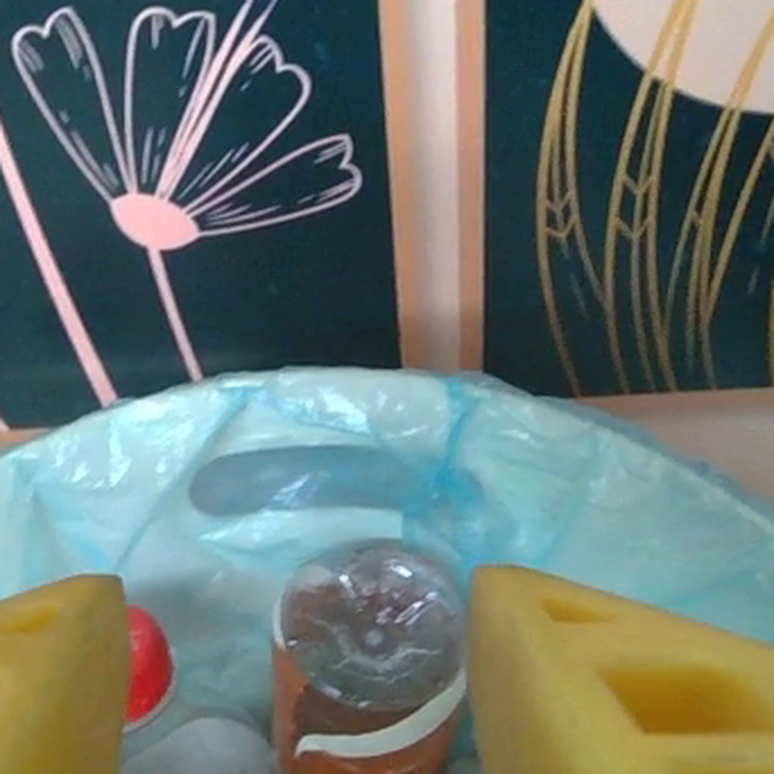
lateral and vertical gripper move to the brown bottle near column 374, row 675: Right by 2.5 centimetres; down by 13.0 centimetres
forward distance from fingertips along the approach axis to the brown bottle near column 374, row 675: 10.2 centimetres
